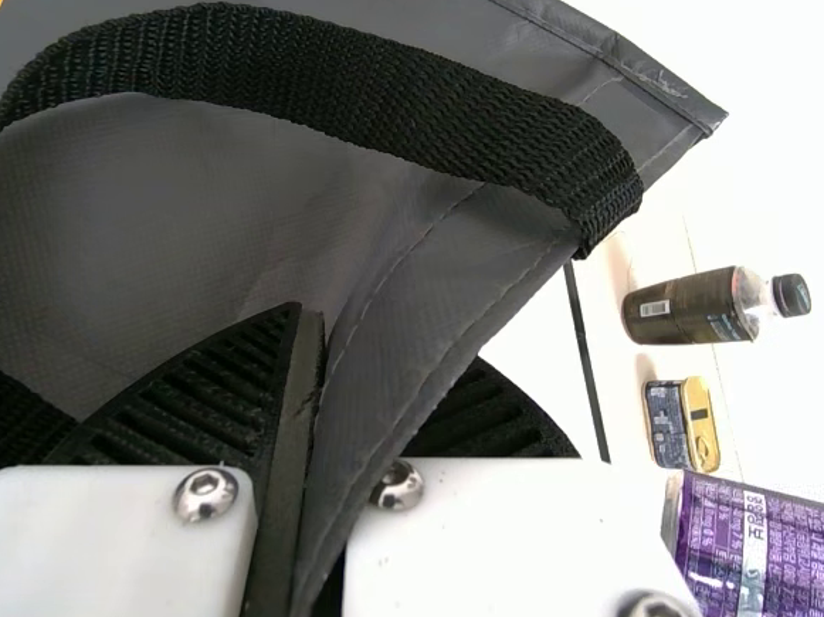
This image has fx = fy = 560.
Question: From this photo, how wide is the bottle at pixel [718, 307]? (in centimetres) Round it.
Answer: approximately 7 centimetres

